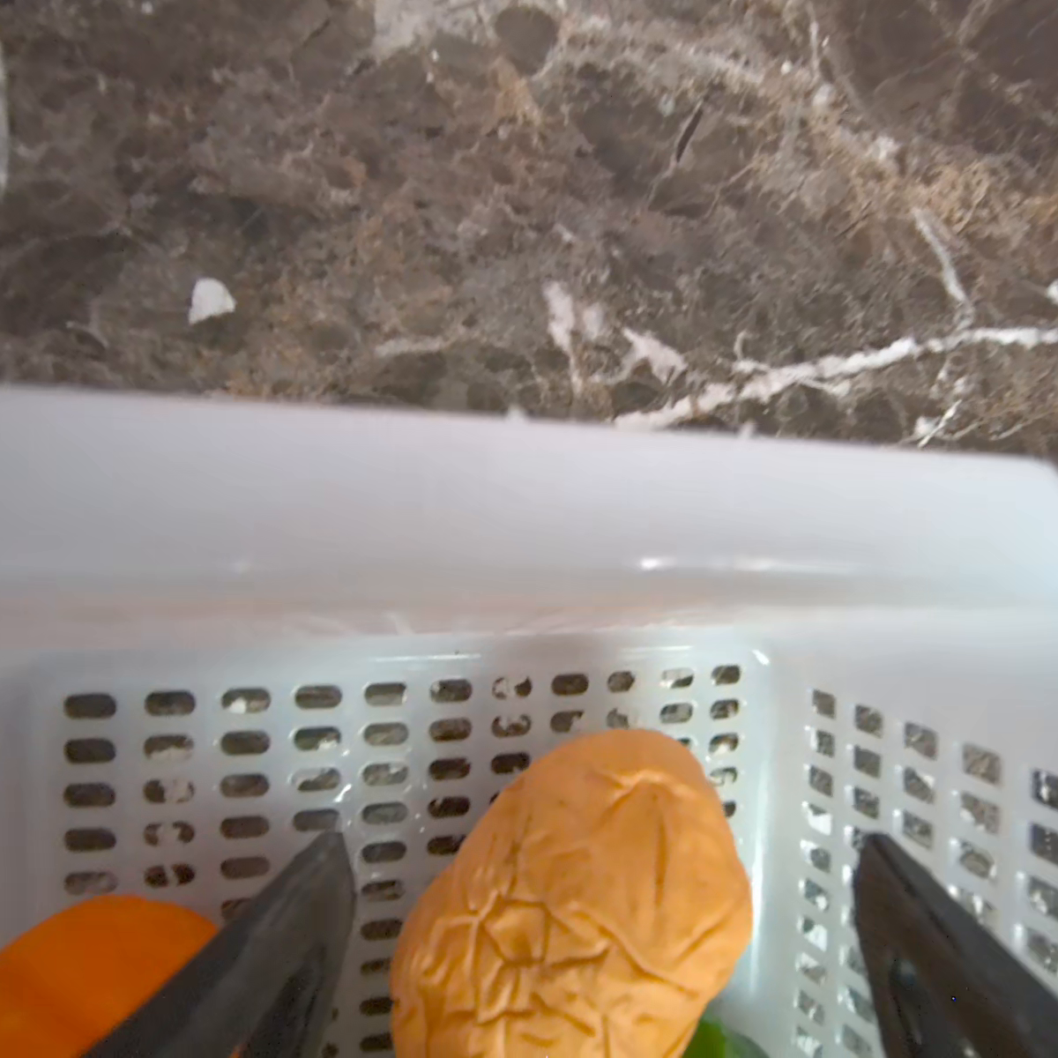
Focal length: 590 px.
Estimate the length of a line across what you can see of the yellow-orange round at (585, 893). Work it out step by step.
Actual size ≈ 6.3 cm
Edge pixels: (423, 893), (751, 893)
Size in the image = 751 − 423 = 328 px
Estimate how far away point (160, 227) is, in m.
0.14
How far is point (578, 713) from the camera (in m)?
0.17
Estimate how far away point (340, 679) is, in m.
0.15
